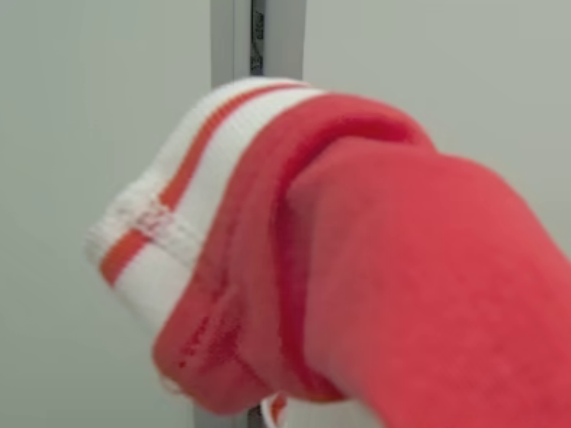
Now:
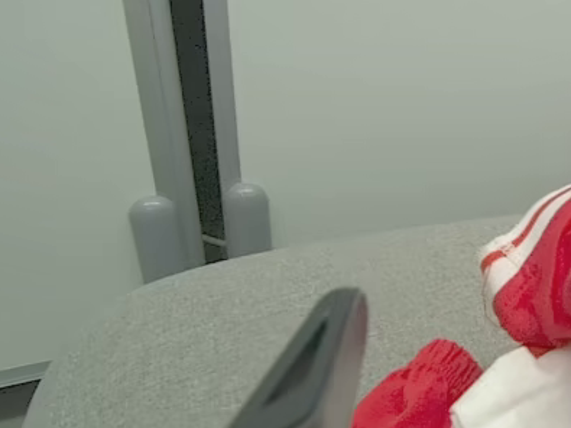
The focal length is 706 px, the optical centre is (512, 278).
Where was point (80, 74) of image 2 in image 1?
hidden
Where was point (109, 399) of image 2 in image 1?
out of view
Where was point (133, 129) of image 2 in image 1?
hidden
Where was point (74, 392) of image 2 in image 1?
out of view
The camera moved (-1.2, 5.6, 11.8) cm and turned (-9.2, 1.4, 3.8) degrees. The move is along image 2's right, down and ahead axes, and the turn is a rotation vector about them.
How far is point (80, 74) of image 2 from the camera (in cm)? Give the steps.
Match in image 1: hidden, so can't triangulate
Depth ≈ 54.4 cm
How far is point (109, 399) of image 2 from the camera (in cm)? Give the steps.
Match in image 1: out of view, so can't triangulate
Depth ≈ 30.5 cm
